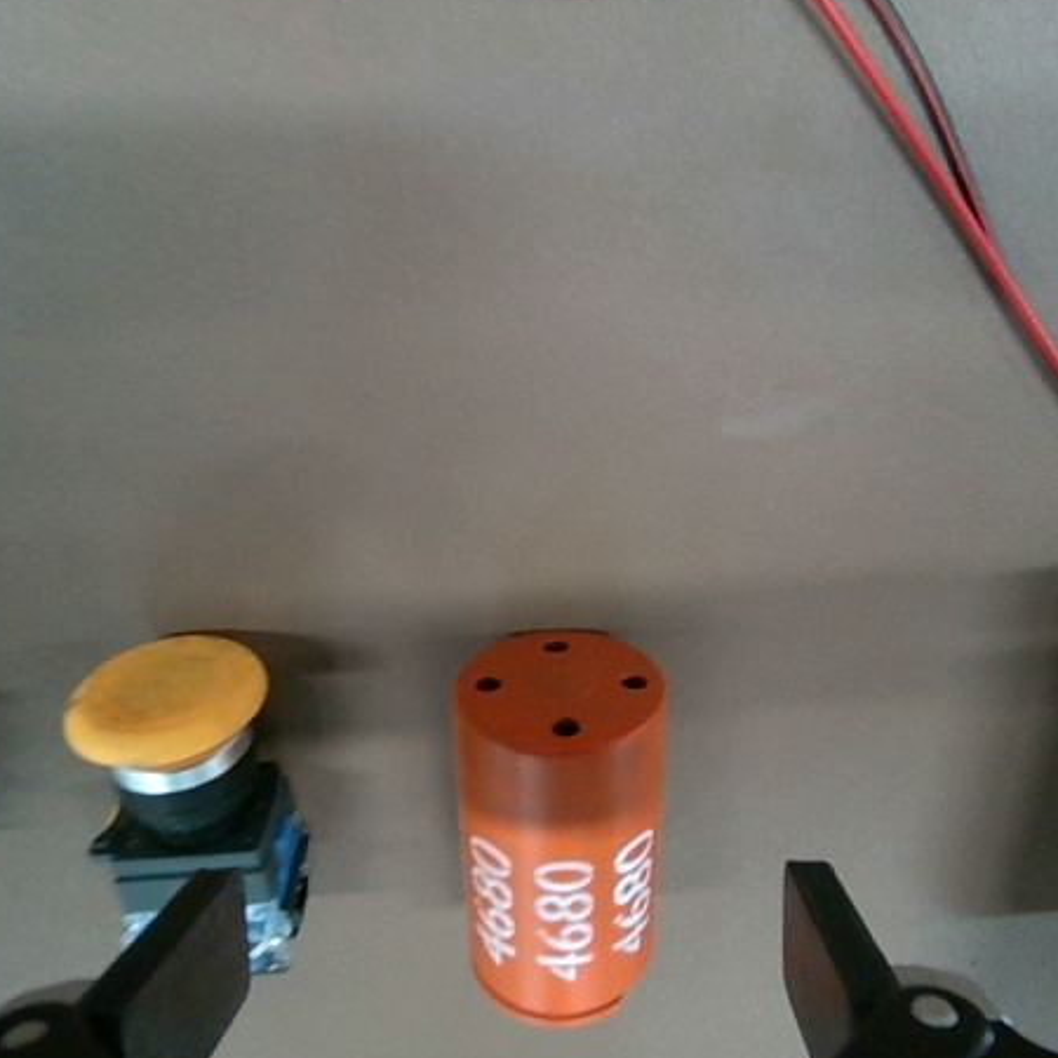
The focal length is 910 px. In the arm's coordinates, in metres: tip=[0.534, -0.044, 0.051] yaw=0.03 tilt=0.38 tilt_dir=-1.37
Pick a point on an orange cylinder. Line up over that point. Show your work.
Orange cylinder: at (560, 831)
Where the gripper would land: (520, 831)
Gap right in the picture ≈ 0.008 m
Gap up in the picture ≈ 0.000 m
Picture right, in the arm's axes = (cos(yaw), sin(yaw)) = (cos(0.03), sin(0.03)) = (1.000, 0.030)
Picture up, in the arm's axes = (-sin(yaw), cos(yaw)) = (-0.030, 1.000)
Move = gap right * picture right + gap up * picture up = 0.008 * (1.000, 0.030) + 0.000 * (-0.030, 1.000) = (0.008, 0.000) m
Goal = tip + move = (0.534, -0.044) + (0.008, 0.000) = (0.542, -0.044) m
Length of the move = sqrt(0.008^2 + 0.000^2) = 0.008 m
Already lined up (within 0.02 m)? 0.008 < 0.02, so yes
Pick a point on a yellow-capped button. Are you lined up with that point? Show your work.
Yellow-capped button: at (175, 741)
Where the gripper would land: (520, 831)
Gap right in the picture ≈ -0.067 m
Gap up in the picture ≈ 0.015 m
Picture right, in the arm's axes = (cos(yaw), sin(yaw)) = (cos(0.03), sin(0.03)) = (1.000, 0.030)
Picture up, in the arm's axes = (-sin(yaw), cos(yaw)) = (-0.030, 1.000)
Move = gap right * picture right + gap up * picture up = -0.067 * (1.000, 0.030) + 0.015 * (-0.030, 1.000) = (-0.067, 0.013) m
Goal = tip + move = (0.534, -0.044) + (-0.067, 0.013) = (0.467, -0.031) m
Length of the move = sqrt((-0.067)^2 + 0.013^2) = 0.068 m
Lined up (within 0.02 m)? 0.068 >= 0.02, so no
